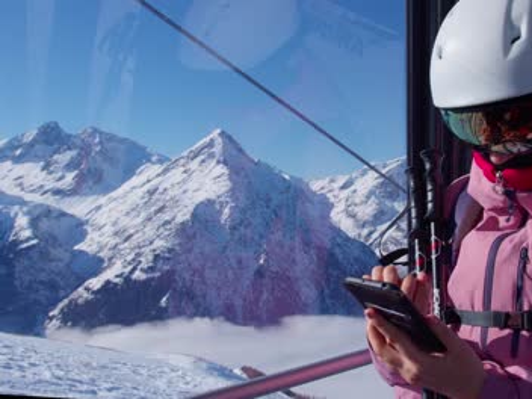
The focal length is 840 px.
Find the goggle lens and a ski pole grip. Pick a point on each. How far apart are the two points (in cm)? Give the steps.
Goggle lens: at (502, 126), depth ≈ 117.0 cm
Ski pole grip: at (433, 183), depth ≈ 131.0 cm
Offset in the image plane ≈ 11.4 cm
Depth offset = 131.0 - 117.0 = 14.0 cm
Straight-line distance = √(offset in the image plane² + depth offset²) = √(11.4² + 14.0²) = 18.1 cm
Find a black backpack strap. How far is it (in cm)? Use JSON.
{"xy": [519, 319], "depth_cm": 111.6}
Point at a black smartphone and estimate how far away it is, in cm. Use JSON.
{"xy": [395, 310], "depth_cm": 102.1}
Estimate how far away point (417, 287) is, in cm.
122.9
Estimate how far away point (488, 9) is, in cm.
122.1
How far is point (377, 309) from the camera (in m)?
1.055
